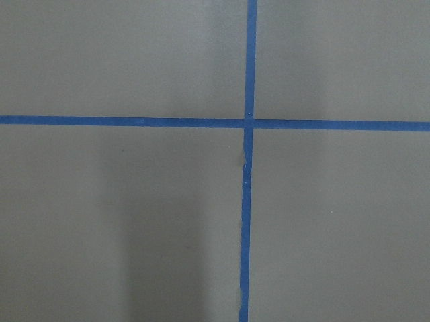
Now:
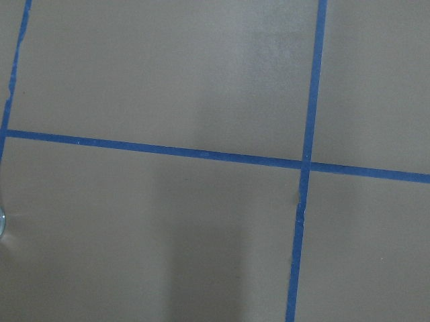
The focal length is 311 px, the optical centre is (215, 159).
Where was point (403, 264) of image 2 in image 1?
[353, 215]
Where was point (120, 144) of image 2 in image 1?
[46, 119]
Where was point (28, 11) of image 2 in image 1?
out of view
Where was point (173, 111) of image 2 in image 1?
[100, 76]
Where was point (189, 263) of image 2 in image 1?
[135, 239]
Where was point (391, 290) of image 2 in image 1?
[342, 242]
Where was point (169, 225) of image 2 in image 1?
[110, 202]
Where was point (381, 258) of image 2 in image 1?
[331, 211]
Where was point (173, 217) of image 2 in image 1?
[113, 193]
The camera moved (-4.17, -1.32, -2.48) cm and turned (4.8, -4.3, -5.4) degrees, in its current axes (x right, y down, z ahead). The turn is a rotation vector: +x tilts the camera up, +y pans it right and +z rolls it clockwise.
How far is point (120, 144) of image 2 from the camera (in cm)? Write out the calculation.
Same point in image 1: (46, 119)
Lens distortion: small
With the camera's turn undone = (46, 119) rotated by (-4.8, 4.3, 5.4) degrees = (79, 132)
Disparity in x = 79 − 120 = -41 px
Pixels from centre = 79 − 215 = -136 px
Depth = (focal length × move right − pixels from centre × move ahead) / disparity = (311 × (-4.17) − (-136) × (-2.48)) / (-41) = (-1296.87 − 337.28) / (-41) = -1634.15 / (-41) = 39.9 cm
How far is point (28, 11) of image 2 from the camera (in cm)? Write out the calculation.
Same point in image 1: out of view, so can't triangulate
Estimated depth ≈ 43.5 cm
